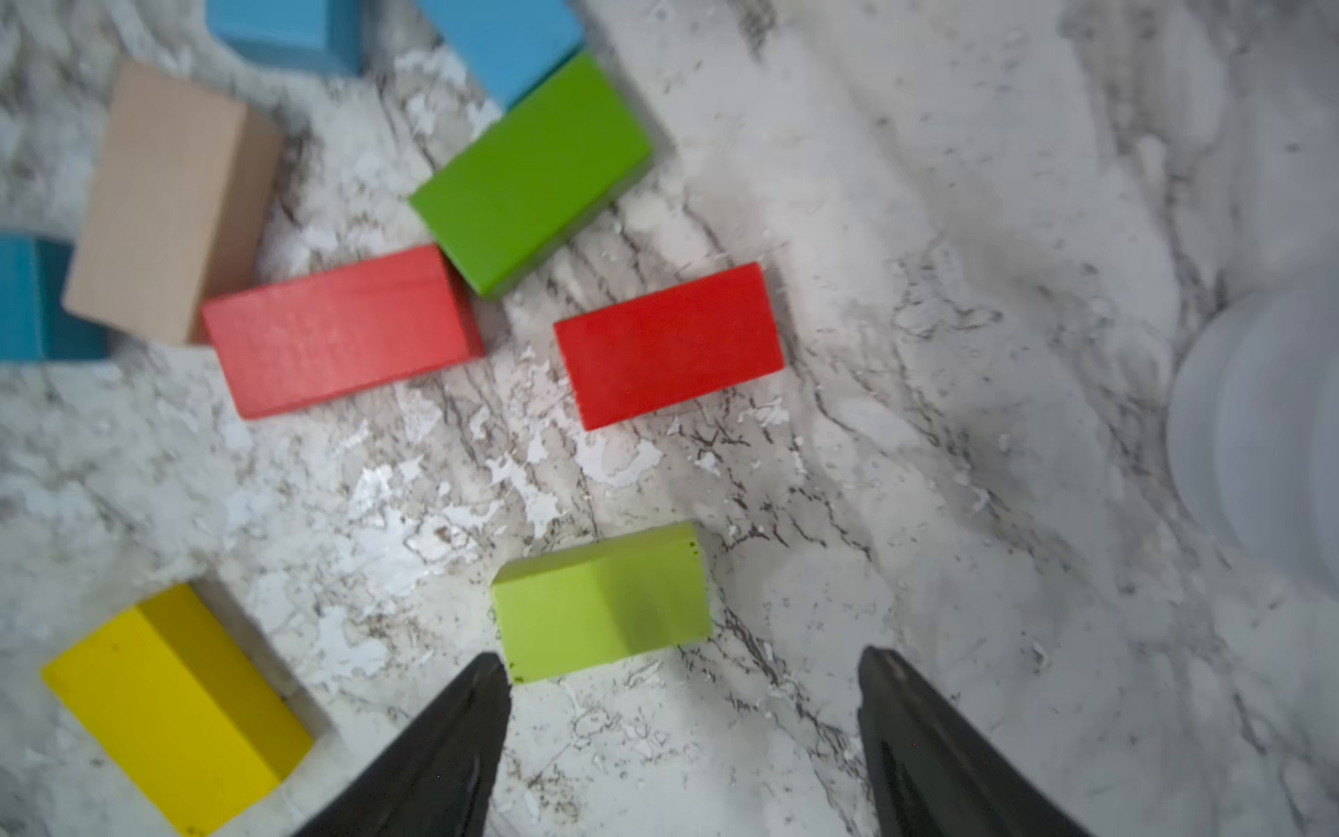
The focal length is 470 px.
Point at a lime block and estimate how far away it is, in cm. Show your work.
Location: (602, 602)
Opposite edges: (498, 628), (707, 576)
Size in pixels = √((707 − 498)² + (628 − 576)²) = 215 px
Real size ≈ 6.1 cm
Distance = focal length × real size ÷ size in pixels = 470 × 6.1 ÷ 215 = 13.3 cm
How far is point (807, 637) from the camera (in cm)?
15.9
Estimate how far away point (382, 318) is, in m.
0.123
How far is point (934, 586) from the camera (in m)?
0.162
